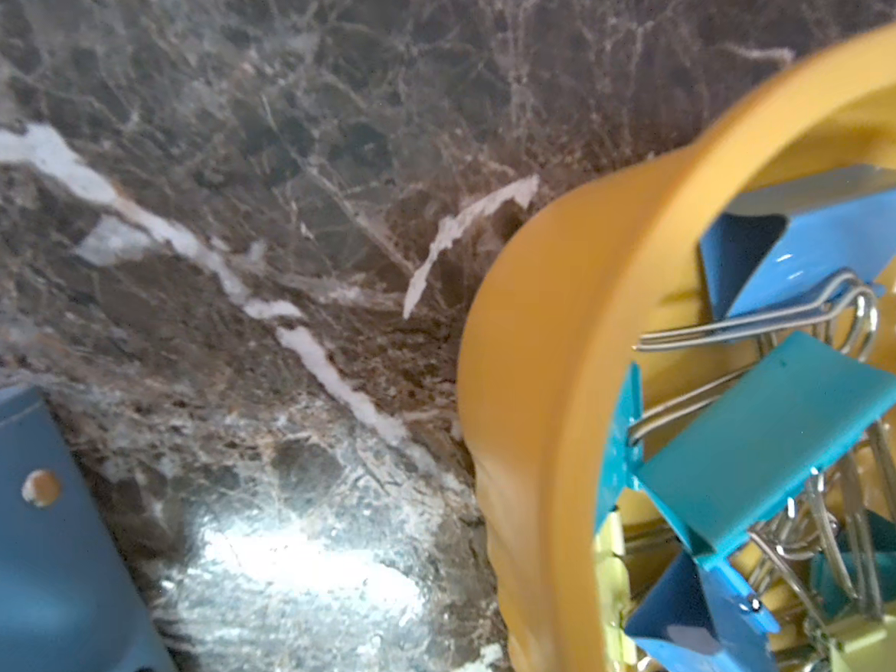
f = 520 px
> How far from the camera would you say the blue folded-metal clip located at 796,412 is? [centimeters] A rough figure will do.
12
